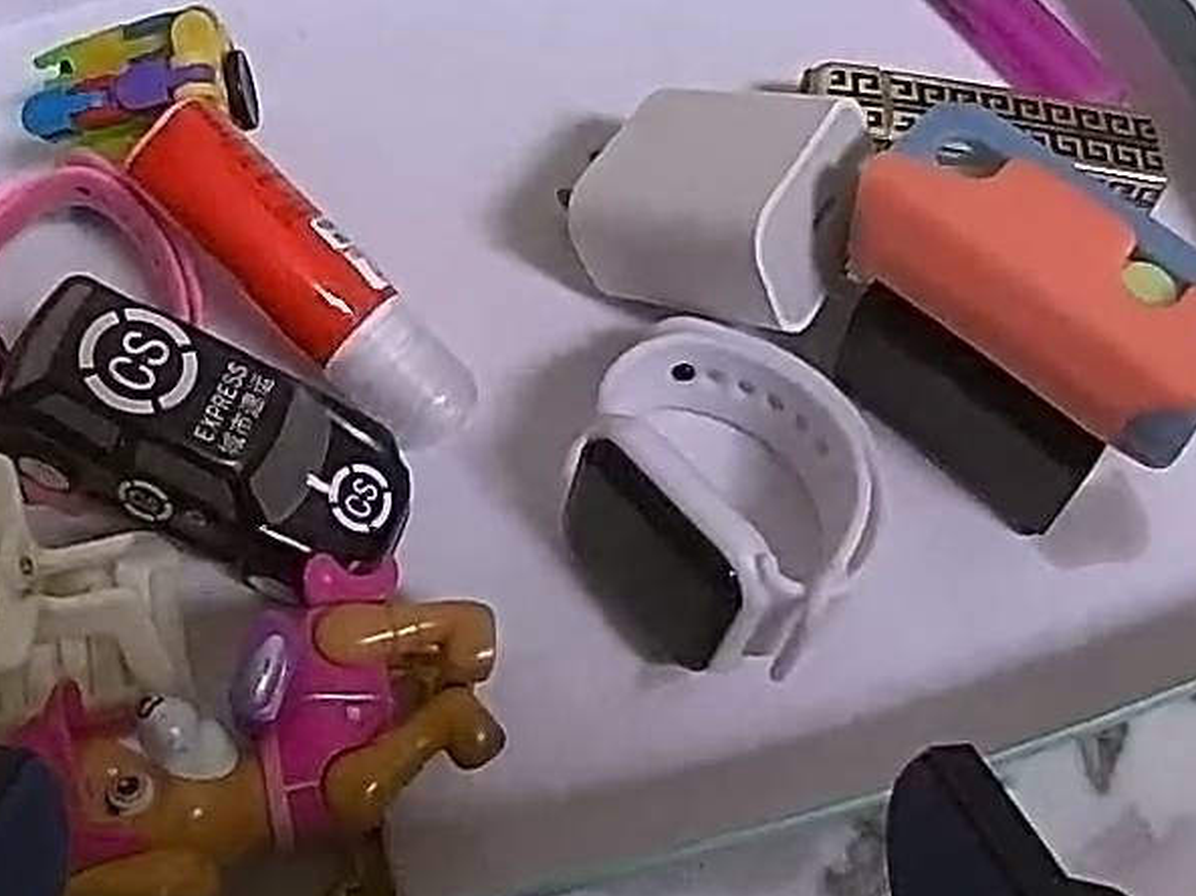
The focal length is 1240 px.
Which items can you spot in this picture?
Toy car, smartwatch, charger, red tube, toy animal, orange-and-blue object, patterned box

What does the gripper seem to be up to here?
It seems to be hovering over a white surface of small items, perhaps about to pick one up.

Quick one: depth of the orange-and-blue case located at column 1051, row 279, in meters?
0.18 m

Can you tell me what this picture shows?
A close view of assorted toys, gadgets and small items spread on a white surface, with dark gripper tips at the bottom edge.

Please, the length of the black toy car located at column 204, row 440, in meters?
0.07 m

How wide is the black toy car located at column 204, row 440 from the gripper's point of view, in meters?
0.03 m

